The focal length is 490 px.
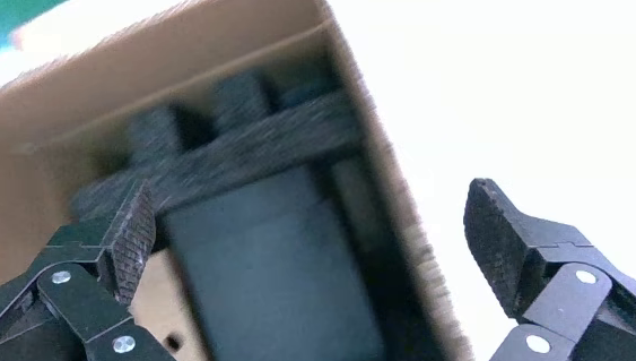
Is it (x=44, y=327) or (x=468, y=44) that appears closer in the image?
(x=44, y=327)

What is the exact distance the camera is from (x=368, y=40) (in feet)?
1.40

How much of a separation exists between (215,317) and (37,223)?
20.9cm

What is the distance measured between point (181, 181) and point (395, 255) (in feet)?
0.81

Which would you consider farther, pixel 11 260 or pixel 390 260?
pixel 390 260

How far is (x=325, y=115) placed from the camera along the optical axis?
362 millimetres

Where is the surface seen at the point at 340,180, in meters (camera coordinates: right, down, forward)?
(0.022, 0.000, 0.510)

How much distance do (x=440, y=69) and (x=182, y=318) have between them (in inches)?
13.35

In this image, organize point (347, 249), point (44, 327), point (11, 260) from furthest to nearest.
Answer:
point (347, 249)
point (11, 260)
point (44, 327)

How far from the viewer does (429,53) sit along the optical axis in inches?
16.89

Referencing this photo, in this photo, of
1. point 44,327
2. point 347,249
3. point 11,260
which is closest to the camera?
point 44,327

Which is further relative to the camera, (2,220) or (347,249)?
(347,249)

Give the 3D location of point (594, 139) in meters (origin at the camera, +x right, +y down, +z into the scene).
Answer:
(0.229, -0.034, 0.431)

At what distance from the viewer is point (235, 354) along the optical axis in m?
0.51

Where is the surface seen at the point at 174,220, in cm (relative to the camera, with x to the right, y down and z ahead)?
(-14.5, 4.0, 48.7)

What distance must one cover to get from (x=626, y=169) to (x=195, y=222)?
1.265 ft

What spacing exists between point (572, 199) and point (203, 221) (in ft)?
1.09

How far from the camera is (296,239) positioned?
1.613 ft

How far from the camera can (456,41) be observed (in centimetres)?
42.8

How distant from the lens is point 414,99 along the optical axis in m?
0.43

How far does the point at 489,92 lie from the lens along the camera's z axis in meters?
0.43

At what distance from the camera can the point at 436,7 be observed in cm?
42.6
